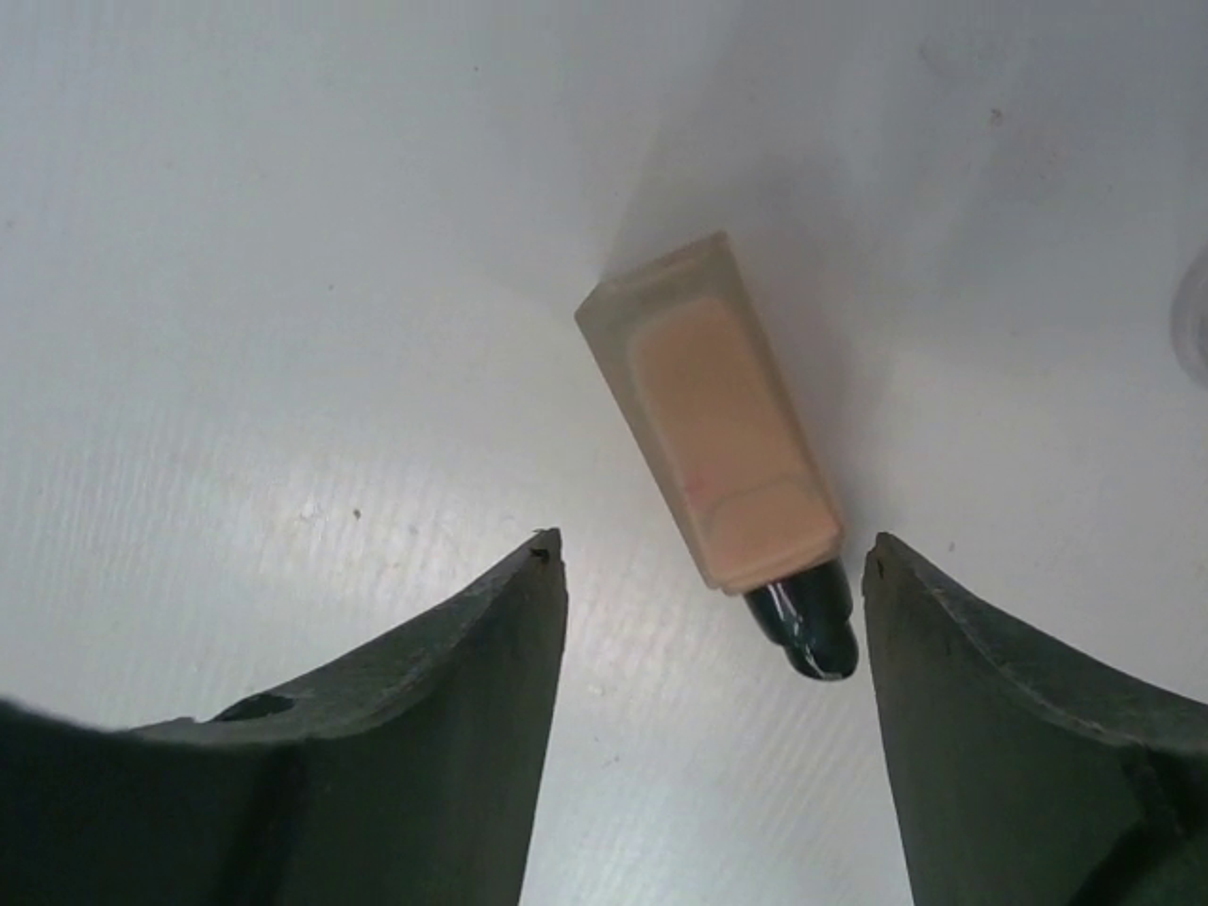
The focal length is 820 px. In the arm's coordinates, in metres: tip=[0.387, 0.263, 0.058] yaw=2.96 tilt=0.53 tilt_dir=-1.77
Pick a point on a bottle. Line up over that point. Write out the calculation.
Bottle: pixel (669, 325)
Spot straight below the gripper: (715, 514)
Offset right in the picture ≈ -0.009 m
Offset up in the picture ≈ 0.037 m
Picture right, in the arm's axes = (cos(yaw), sin(yaw)) = (cos(2.96), sin(2.96)) = (-0.984, 0.181)
Picture up, in the arm's axes = (-sin(yaw), cos(yaw)) = (-0.181, -0.984)
Move = offset right * picture right + offset up * picture up = -0.009 * (-0.984, 0.181) + 0.037 * (-0.181, -0.984) = (0.002, -0.038) m
Target = tip + move = (0.387, 0.263) + (0.002, -0.038) = (0.389, 0.225) m
Length of the move = sqrt(0.002^2 + (-0.038)^2) = 0.038 m
Already lined up (within 0.02 m)? 0.038 >= 0.02, so no
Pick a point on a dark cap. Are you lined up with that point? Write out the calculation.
Dark cap: pixel (803, 603)
Spot straight below the gripper: (715, 514)
Offset right in the picture ≈ 0.019 m
Offset up in the picture ≈ -0.025 m
Picture right, in the arm's axes = (cos(yaw), sin(yaw)) = (cos(2.96), sin(2.96)) = (-0.984, 0.181)
Picture up, in the arm's axes = (-sin(yaw), cos(yaw)) = (-0.181, -0.984)
Move = offset right * picture right + offset up * picture up = 0.019 * (-0.984, 0.181) + (-0.025) * (-0.181, -0.984) = (-0.014, 0.028) m
Target = tip + move = (0.387, 0.263) + (-0.014, 0.028) = (0.373, 0.291) m
Length of the move = sqrt((-0.014)^2 + 0.028^2) = 0.031 m
Lined up (within 0.02 m)? 0.031 >= 0.02, so no
